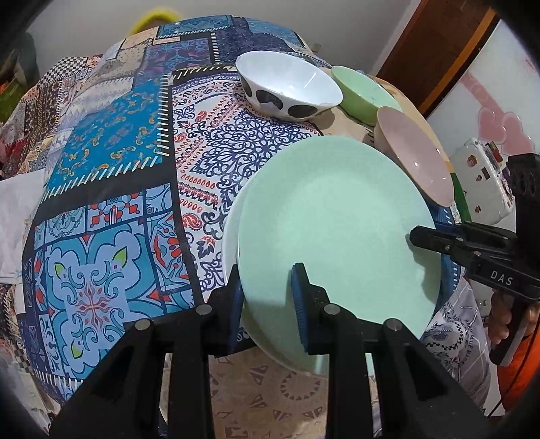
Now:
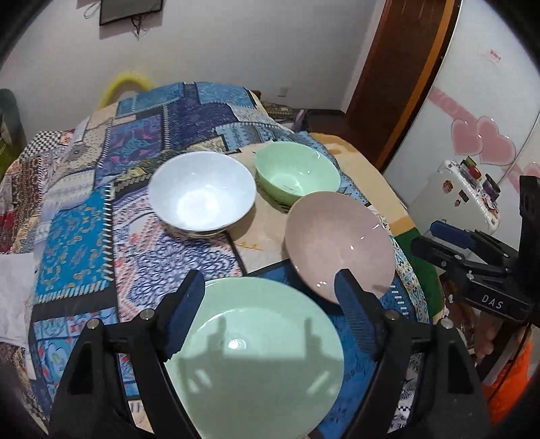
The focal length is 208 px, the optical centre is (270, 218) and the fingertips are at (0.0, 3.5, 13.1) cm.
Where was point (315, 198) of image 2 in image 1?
[390, 112]
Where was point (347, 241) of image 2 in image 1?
[412, 158]
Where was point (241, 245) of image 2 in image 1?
[328, 134]
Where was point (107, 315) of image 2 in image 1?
[156, 194]
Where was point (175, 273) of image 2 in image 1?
[264, 143]
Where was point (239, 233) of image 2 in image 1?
[324, 125]
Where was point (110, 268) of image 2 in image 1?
[167, 143]
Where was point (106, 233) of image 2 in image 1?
[161, 112]
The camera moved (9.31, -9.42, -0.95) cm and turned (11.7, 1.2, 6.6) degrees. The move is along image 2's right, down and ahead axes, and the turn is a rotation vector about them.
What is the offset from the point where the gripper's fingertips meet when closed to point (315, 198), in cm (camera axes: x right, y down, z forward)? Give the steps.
In image 1: (390, 112)
Lens distortion: too large to triangulate
Estimated depth ~ 27.1 cm
Right of the camera = (x - centre x) * depth / focal length = (315 - 270) * 27.1 / 208 = 5.9 cm
Down from the camera = (y - centre y) * depth / focal length = (198 - 218) * 27.1 / 208 = -2.6 cm
Offset = (right, down, depth) - fingertips = (5.9, -2.6, 27.1) - (0.0, 3.5, 13.1) = (5.9, -6.1, 14.0) cm
Between the fingers? no
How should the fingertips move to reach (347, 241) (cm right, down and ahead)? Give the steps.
In image 1: (412, 158)
Lens distortion: too large to triangulate
Estimated depth ~ 28.8 cm
Right of the camera ~ 11.2 cm
Down from the camera ~ 3.4 cm
Offset = (right, down, depth) - fingertips = (11.2, 3.4, 28.8) - (0.0, 3.5, 13.1) = (11.2, -0.1, 15.7) cm
Between the fingers? no
